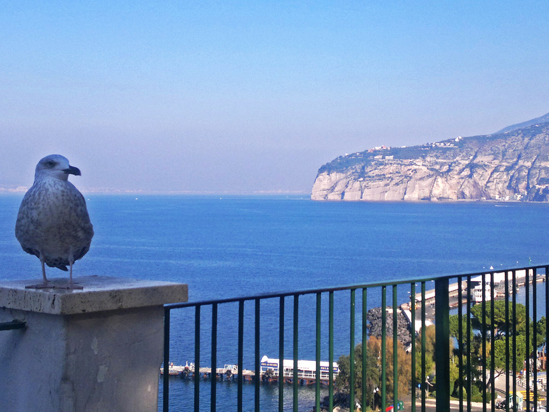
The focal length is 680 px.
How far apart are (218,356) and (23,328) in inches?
1732

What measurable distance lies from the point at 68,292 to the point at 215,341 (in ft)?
1.69

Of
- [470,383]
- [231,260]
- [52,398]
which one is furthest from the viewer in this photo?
[231,260]

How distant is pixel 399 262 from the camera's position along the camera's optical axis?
71.4 meters

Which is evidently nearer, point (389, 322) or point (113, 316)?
point (113, 316)

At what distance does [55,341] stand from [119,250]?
259 ft

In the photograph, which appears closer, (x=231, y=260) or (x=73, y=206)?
(x=73, y=206)

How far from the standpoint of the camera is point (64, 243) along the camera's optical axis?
6.32ft

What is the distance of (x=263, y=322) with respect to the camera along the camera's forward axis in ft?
172

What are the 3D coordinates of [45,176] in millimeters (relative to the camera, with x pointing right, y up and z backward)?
(-639, 82, -1935)

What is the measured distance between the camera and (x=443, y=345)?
285cm

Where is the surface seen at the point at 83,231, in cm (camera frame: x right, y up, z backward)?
(-54, -7, -196)

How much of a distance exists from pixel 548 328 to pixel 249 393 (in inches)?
1425

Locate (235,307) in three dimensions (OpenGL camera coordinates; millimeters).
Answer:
(-2522, -6565, -44425)

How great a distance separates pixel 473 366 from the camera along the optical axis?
4.08m

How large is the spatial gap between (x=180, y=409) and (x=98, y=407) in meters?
29.5

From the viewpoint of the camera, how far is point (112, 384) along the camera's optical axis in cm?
186

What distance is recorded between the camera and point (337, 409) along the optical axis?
38.4 metres

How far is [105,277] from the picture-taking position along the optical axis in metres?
2.10

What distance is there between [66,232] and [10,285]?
20 cm

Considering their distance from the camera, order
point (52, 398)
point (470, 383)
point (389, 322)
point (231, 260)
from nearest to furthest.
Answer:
1. point (52, 398)
2. point (470, 383)
3. point (389, 322)
4. point (231, 260)

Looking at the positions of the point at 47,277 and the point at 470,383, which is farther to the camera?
the point at 470,383

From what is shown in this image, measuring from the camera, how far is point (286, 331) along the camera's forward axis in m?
38.8
